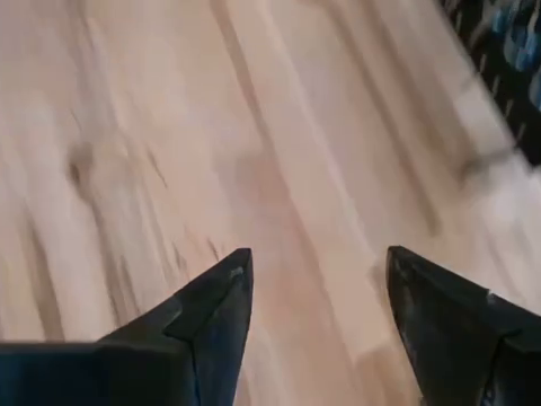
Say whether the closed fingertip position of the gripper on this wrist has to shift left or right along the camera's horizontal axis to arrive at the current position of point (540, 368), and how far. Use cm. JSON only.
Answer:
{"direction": "right", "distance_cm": 2.3}

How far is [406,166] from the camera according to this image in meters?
0.312

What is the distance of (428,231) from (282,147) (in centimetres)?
14.0

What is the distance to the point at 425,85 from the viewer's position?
0.354 m

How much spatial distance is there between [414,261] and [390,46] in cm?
32.6

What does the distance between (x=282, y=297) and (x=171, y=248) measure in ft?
0.256

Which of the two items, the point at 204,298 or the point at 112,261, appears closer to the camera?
the point at 204,298

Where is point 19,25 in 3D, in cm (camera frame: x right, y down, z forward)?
(-16.8, -11.9, 25.2)

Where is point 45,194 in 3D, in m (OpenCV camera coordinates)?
(-0.133, -0.005, 0.222)

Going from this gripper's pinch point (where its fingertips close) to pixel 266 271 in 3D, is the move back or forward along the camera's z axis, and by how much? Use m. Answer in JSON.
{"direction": "forward", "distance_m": 0.137}

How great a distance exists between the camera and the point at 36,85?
24.2 cm

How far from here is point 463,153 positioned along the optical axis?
0.339m

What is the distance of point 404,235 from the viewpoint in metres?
0.289

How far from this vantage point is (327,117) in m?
0.304

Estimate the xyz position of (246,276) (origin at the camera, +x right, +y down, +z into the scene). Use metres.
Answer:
(-0.006, 0.018, 0.091)

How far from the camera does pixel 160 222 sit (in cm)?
23.6

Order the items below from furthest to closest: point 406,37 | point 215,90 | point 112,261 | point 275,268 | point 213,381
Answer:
point 406,37
point 215,90
point 275,268
point 112,261
point 213,381

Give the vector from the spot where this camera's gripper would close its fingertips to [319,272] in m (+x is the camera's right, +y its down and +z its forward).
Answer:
(0.019, 0.031, 0.148)

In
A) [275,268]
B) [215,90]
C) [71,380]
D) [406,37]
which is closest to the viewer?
[71,380]

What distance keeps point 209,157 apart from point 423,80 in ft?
0.771

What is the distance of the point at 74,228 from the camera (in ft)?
0.725

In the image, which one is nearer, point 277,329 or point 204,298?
point 204,298

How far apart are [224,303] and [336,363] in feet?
0.639

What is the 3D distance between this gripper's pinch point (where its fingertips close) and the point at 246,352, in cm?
14.2

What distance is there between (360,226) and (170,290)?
0.474ft

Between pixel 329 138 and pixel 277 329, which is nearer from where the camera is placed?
pixel 277 329

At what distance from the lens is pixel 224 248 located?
0.243 metres
